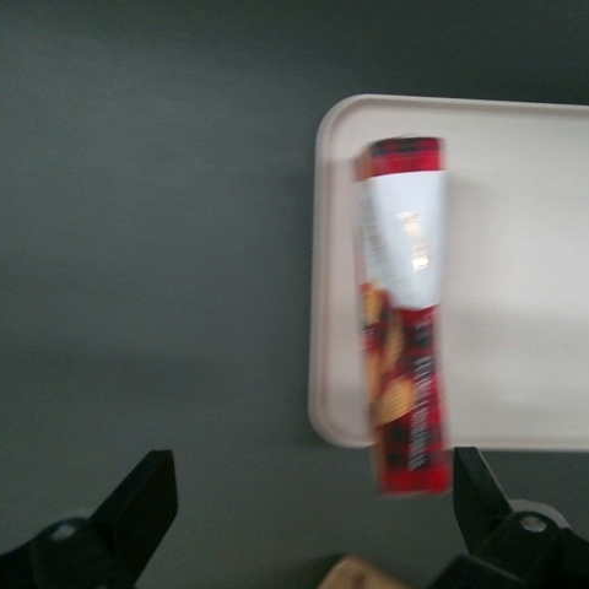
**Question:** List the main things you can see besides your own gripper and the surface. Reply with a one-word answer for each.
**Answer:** Tray, box, block

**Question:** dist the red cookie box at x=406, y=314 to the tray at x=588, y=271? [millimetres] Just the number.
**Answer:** 191

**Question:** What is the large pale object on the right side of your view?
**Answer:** A white plastic tray

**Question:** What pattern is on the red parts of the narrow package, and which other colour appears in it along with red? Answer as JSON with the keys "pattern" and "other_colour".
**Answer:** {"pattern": "plaid", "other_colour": "black"}

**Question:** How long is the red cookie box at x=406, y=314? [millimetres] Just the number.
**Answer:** 196

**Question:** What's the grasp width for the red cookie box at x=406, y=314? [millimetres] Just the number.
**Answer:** 45

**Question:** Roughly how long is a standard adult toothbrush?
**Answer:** A standard adult toothbrush is roughly 19 centimetres long.

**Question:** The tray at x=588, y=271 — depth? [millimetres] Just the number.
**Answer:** 367

